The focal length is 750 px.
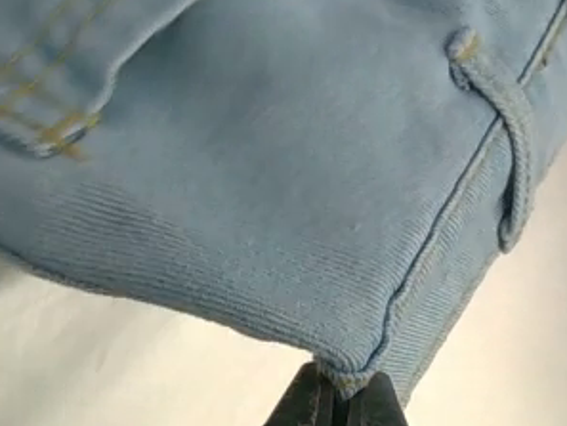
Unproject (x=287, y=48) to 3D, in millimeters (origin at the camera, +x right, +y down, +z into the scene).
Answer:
(1, -32, 149)

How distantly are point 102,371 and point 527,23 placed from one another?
153 mm

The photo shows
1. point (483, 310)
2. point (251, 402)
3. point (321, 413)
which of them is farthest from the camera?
point (483, 310)

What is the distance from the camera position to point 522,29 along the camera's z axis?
177 millimetres

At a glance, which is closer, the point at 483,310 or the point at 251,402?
the point at 251,402

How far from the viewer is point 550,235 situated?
0.47 meters

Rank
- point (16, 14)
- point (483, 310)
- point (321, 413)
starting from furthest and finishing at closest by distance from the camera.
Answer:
point (483, 310), point (16, 14), point (321, 413)

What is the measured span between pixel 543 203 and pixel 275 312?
0.38 m

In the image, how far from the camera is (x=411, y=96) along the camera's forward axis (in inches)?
5.96

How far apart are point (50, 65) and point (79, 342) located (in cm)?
10.6

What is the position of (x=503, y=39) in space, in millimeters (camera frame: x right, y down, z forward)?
(51, -40, 172)

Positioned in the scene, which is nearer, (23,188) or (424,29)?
(23,188)

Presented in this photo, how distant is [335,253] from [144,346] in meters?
0.12

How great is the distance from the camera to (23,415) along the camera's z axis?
8.15 inches

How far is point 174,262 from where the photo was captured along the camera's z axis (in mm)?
119

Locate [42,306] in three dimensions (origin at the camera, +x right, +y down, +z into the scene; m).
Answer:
(-0.066, 0.026, 0.212)

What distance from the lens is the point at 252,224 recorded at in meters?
0.13

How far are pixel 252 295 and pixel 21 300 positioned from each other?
0.11 metres

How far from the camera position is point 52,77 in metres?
0.14

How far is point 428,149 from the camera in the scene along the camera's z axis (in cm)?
14.6

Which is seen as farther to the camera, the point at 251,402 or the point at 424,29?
the point at 251,402

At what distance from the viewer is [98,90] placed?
13.5cm
